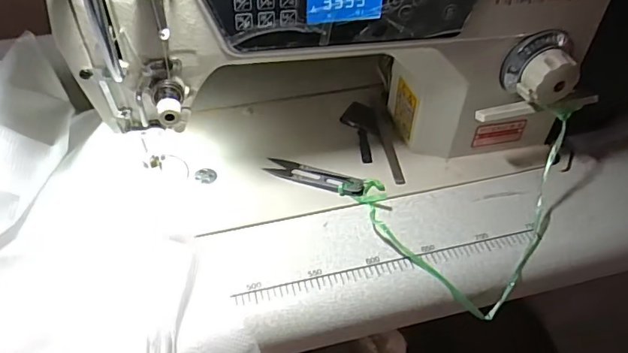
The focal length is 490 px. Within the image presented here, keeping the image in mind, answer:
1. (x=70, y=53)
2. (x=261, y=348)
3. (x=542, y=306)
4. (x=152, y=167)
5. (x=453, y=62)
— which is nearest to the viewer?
(x=70, y=53)

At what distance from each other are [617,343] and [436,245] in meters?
0.41

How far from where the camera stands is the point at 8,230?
1.184 ft

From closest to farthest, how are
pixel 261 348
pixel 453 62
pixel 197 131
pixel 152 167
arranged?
pixel 261 348, pixel 453 62, pixel 152 167, pixel 197 131

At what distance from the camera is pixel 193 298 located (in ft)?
1.21

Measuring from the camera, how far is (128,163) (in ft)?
1.50

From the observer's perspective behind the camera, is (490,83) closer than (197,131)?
Yes

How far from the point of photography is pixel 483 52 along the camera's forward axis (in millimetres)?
410

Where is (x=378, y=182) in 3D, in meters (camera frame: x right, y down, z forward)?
(0.061, 0.005, 0.459)

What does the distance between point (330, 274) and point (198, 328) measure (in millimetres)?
108

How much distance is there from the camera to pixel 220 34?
0.34 m

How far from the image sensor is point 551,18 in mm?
399

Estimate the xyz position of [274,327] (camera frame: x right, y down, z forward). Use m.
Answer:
(-0.030, 0.114, 0.367)

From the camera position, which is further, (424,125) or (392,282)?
(424,125)

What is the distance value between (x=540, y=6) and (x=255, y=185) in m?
0.29

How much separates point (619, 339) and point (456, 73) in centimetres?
47.0

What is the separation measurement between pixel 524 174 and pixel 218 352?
1.045 feet

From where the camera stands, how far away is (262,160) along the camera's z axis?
19.10 inches

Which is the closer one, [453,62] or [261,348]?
[261,348]

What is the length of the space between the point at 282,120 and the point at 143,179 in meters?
0.16

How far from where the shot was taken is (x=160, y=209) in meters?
0.43

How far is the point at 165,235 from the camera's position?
401 millimetres

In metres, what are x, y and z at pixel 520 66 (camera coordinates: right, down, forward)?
(0.174, -0.093, 0.411)
